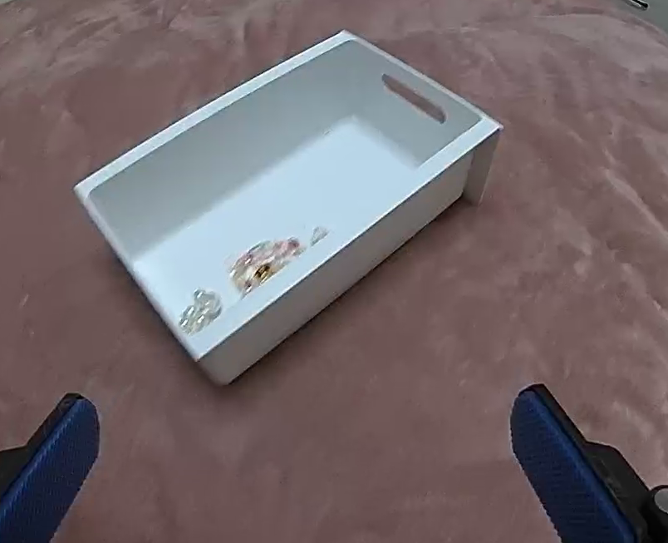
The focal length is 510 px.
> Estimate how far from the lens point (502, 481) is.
The camera is 11.9 in from point (502, 481).
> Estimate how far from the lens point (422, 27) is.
The camera is 25.2 in from point (422, 27).
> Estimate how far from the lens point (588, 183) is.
The camera is 18.4 in from point (588, 183).
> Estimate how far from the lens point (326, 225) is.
The camera is 17.7 in from point (326, 225).
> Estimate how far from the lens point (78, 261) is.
The camera is 16.8 in from point (78, 261).
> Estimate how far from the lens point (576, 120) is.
The camera is 20.8 in from point (576, 120).
